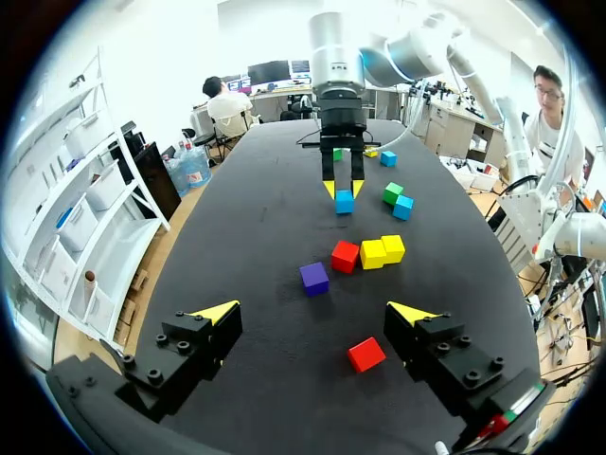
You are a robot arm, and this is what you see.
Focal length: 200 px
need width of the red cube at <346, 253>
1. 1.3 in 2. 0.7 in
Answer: 1
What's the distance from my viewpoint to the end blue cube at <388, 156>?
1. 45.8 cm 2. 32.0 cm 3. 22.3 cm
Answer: 1
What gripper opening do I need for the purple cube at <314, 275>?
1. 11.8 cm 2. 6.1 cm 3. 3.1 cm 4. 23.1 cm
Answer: 3
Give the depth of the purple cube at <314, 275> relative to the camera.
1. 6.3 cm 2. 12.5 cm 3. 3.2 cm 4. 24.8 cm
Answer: 4
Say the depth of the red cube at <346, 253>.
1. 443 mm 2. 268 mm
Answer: 2
